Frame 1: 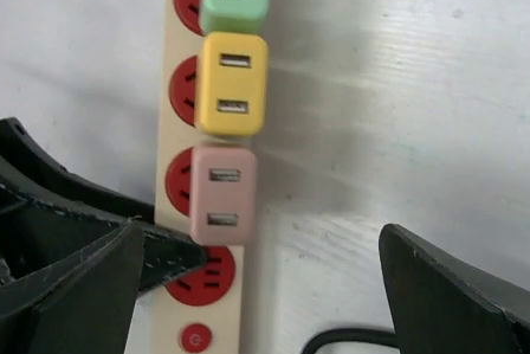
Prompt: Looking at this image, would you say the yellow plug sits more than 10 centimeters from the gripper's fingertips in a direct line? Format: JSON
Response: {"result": false}

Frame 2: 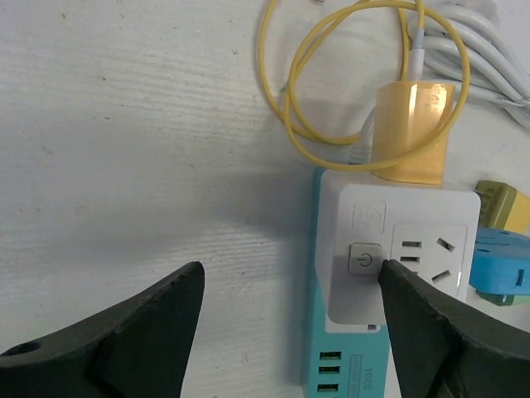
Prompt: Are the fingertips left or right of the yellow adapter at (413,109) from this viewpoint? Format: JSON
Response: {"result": "left"}

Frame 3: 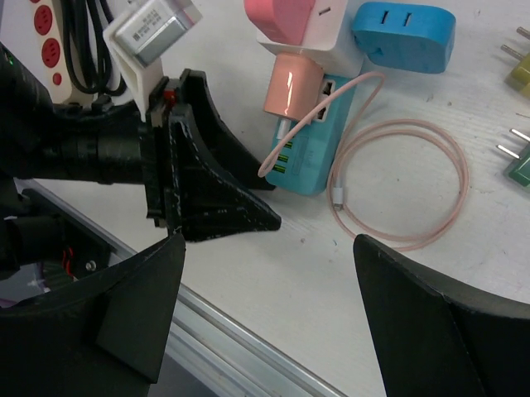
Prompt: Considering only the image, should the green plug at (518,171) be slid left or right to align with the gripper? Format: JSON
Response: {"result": "left"}

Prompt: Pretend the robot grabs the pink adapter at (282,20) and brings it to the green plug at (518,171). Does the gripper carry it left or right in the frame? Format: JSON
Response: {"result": "right"}

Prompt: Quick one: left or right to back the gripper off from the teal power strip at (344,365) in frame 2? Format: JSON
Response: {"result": "left"}

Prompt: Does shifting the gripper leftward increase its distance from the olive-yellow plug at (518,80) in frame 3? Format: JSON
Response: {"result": true}

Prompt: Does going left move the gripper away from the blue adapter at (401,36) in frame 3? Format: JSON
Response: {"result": true}

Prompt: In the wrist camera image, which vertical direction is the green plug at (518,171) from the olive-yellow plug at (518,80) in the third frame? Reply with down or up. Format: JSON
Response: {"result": "down"}

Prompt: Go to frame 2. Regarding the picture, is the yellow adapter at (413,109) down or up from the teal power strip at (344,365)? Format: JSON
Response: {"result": "up"}

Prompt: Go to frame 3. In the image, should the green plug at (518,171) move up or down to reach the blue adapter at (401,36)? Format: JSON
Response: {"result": "up"}

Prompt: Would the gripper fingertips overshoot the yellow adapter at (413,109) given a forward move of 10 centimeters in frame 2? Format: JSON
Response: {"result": true}

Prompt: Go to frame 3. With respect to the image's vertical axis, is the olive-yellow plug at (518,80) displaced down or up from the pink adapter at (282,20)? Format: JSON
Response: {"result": "down"}

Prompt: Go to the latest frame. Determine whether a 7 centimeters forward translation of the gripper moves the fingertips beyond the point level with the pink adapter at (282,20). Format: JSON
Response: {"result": false}

